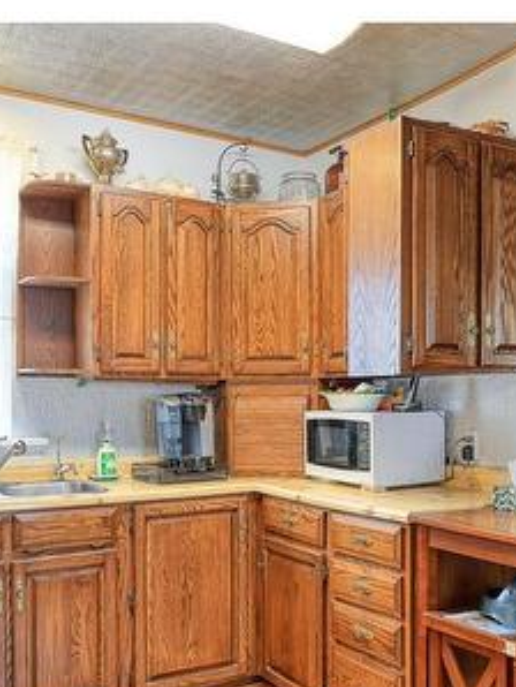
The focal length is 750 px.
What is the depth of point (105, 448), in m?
3.37
